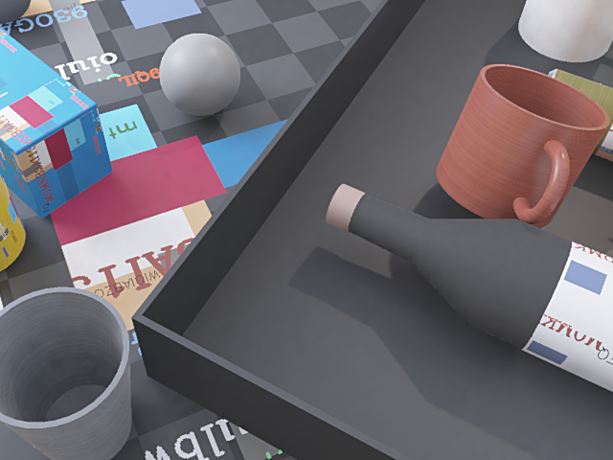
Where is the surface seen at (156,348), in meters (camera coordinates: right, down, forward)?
(-0.087, 0.069, 0.404)

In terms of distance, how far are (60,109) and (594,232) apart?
1.326 ft

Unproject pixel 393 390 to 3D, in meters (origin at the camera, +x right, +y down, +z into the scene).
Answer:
(0.055, 0.103, 0.450)

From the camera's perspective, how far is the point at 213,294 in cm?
48.5

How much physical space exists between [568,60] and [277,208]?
0.33 meters

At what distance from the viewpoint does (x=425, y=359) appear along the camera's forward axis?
1.526ft

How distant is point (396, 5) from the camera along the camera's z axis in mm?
613

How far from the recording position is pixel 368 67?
614 millimetres

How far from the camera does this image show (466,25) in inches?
27.03

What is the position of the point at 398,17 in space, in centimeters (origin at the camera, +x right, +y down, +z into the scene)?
(8.4, -19.3, 64.0)

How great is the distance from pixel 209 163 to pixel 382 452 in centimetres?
29.2

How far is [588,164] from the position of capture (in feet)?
1.91

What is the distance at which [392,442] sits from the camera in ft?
1.41

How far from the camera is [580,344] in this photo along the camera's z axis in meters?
0.42

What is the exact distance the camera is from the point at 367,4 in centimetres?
70.4

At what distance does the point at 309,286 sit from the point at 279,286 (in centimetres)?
2.2

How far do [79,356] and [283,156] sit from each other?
19.7 cm

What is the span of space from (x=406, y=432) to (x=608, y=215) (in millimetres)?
248
